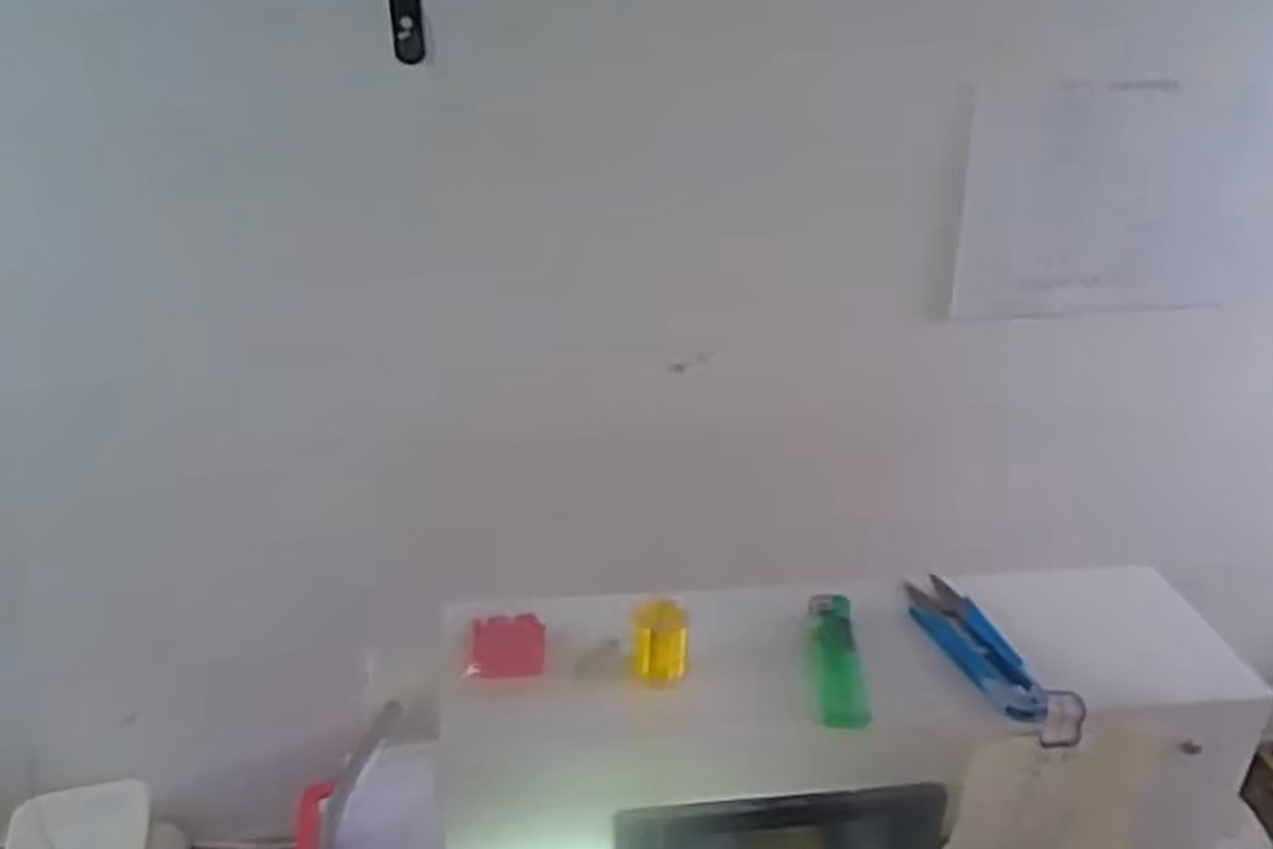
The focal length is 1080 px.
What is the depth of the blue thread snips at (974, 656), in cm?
47.7
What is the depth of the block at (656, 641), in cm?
44.5
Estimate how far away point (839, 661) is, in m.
0.458
